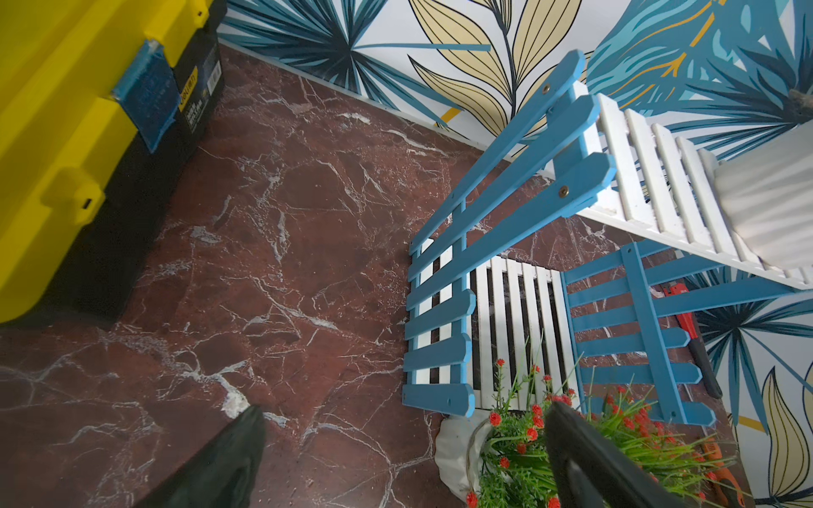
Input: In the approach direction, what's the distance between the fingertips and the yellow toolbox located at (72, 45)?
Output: about 15.5cm
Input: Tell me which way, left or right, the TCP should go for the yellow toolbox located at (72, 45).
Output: left
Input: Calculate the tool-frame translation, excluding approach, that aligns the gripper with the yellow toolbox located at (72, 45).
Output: 21.2cm left, 11.7cm up
